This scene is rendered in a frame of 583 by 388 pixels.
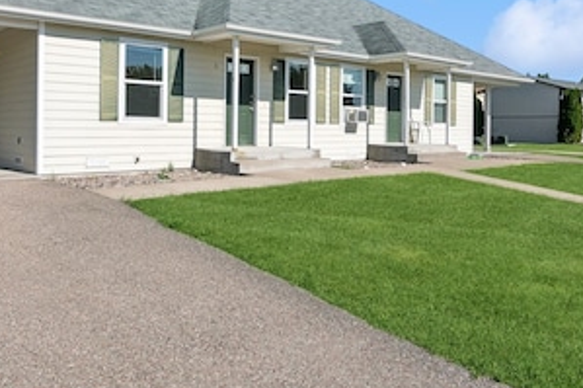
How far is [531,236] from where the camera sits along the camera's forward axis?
8378 millimetres

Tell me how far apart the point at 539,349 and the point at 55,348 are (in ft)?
11.4

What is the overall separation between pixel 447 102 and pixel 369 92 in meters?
3.76

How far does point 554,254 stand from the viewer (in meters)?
7.49

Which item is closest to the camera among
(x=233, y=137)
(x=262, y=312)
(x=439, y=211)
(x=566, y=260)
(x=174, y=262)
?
(x=262, y=312)

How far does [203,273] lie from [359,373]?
2186mm

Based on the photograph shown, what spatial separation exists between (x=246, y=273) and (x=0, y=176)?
7181 mm

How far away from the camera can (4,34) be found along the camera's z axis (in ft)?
40.0

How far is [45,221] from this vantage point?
7.36 m

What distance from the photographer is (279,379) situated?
397 centimetres

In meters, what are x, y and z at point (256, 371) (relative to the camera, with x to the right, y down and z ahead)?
(-0.24, 1.14, 4.03)

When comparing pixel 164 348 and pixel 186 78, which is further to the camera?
pixel 186 78

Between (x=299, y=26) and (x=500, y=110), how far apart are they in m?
39.4

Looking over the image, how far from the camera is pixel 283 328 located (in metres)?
4.76

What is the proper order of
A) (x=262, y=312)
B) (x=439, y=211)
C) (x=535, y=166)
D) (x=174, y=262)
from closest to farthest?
(x=262, y=312) < (x=174, y=262) < (x=439, y=211) < (x=535, y=166)

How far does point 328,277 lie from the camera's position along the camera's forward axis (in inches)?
232

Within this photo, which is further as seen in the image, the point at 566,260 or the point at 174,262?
the point at 566,260

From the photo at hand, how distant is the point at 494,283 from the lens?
609 cm

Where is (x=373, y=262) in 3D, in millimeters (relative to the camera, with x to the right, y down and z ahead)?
(869, 698, 6539)

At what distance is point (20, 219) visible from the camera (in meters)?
7.37

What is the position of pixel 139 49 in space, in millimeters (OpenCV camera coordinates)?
(-3332, -3162, 12213)

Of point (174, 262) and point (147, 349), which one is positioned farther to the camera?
point (174, 262)

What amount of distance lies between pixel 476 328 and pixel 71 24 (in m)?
9.60
